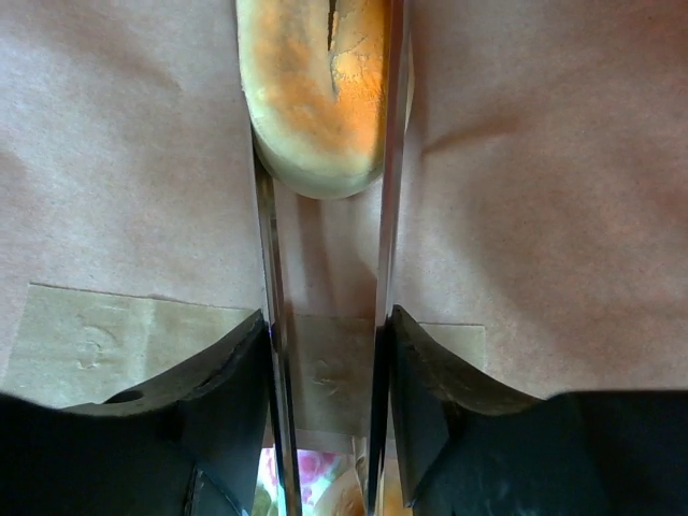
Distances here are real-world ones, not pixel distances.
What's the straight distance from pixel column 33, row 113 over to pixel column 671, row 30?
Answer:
About 24.9 centimeters.
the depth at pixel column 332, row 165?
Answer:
12.0 centimeters from the camera.
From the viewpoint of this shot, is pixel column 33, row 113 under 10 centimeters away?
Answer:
Nope
